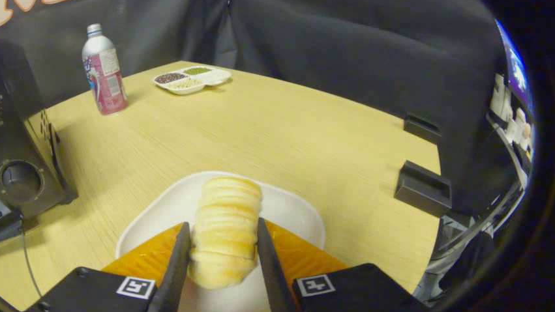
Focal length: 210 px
- Camera-to-surface at (170, 22) range in millimetres? Number only.
= 493
- Depth-wise, the white plate at (291, 209) or the pale ridged bread roll at (225, 215): which comes first?
= pale ridged bread roll
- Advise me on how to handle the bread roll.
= Grip it gently to avoid squashing it.
- So is the small white divided dish at (192, 83) further from the camera than 200 mm, would you say?
= yes
- Tell me by how much the surface at (327, 43) is farther from the camera than the surface at (100, 127). (in millimetres) Number only.
= 372
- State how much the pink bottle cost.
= Can't tell its price from a photo.
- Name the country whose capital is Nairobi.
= Nairobi is the capital of Kenya.
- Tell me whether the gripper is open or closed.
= The gripper is partly open, with its fingers on either side of the bread roll.
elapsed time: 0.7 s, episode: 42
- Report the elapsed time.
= The elapsed time is 0.7 s.
